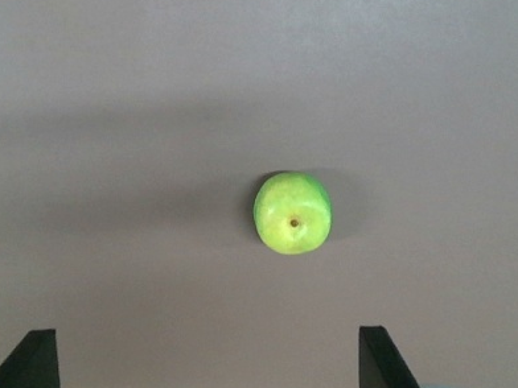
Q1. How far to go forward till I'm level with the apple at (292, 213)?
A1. roughly 32.7 cm

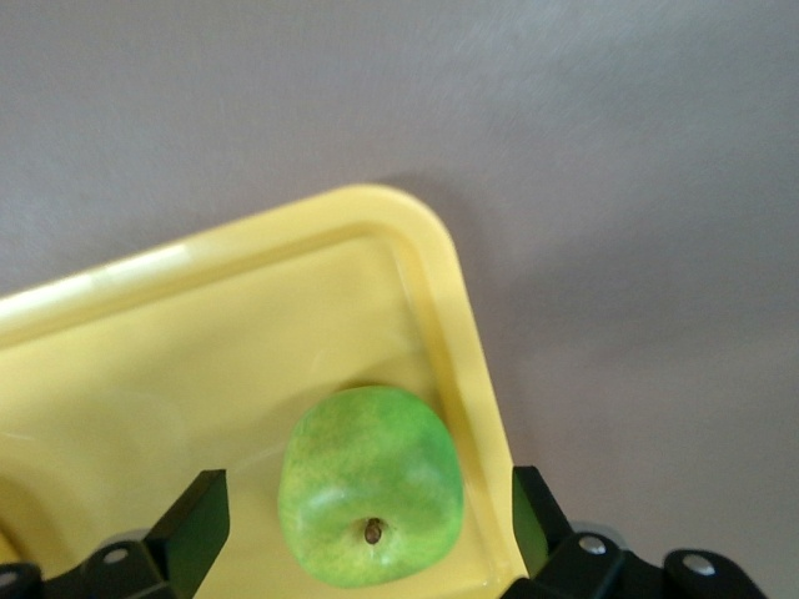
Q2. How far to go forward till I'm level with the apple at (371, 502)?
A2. roughly 1.3 cm

